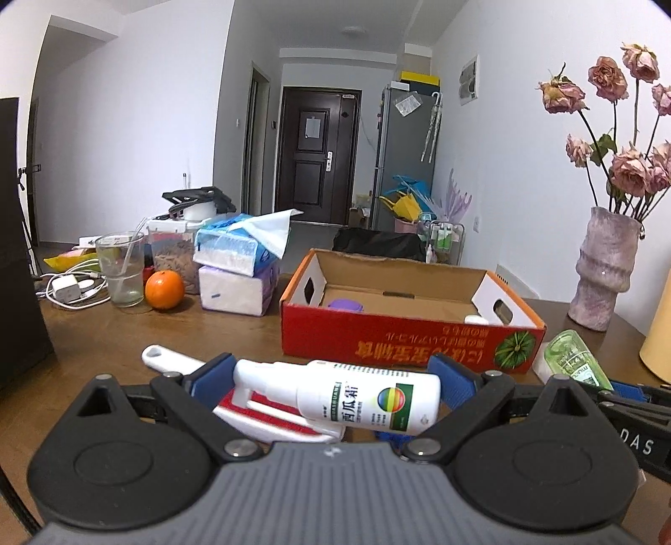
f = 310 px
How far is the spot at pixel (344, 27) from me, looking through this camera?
111.2 in
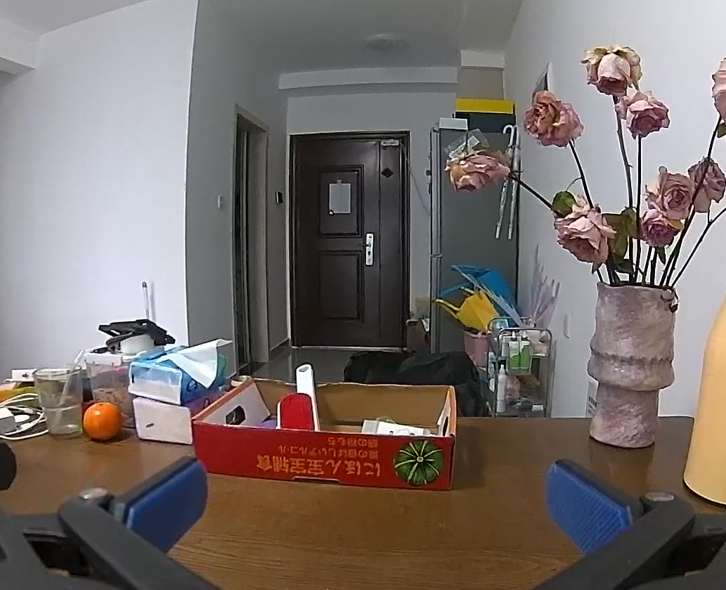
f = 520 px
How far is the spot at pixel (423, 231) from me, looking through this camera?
194.8 in
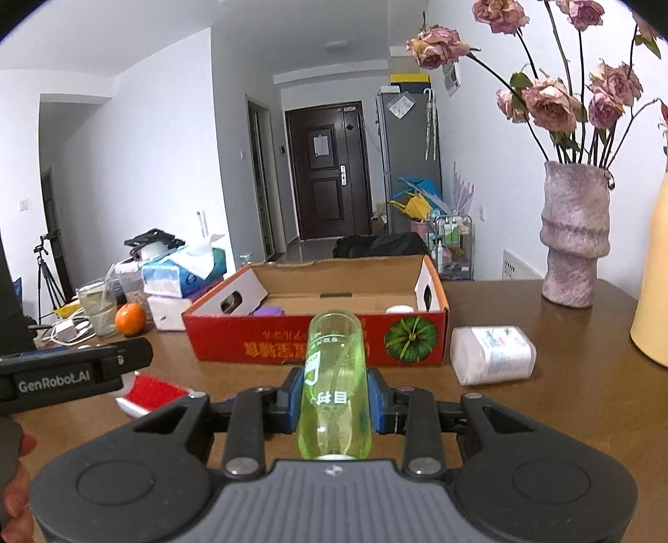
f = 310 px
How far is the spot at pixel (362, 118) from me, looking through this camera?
157.4 in
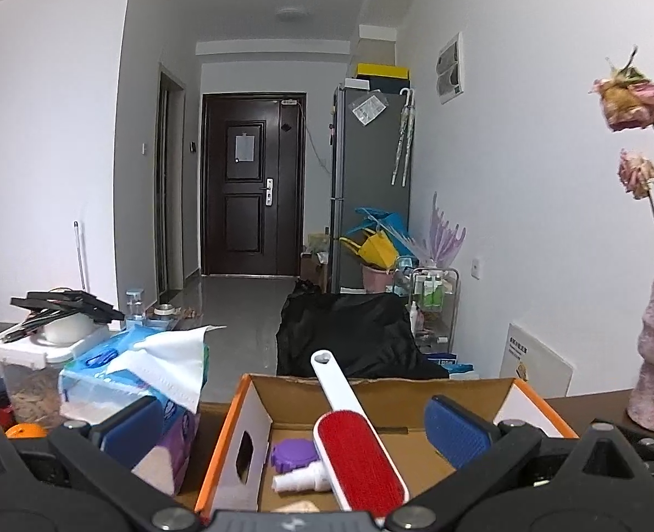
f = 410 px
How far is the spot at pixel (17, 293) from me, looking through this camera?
91.5 in
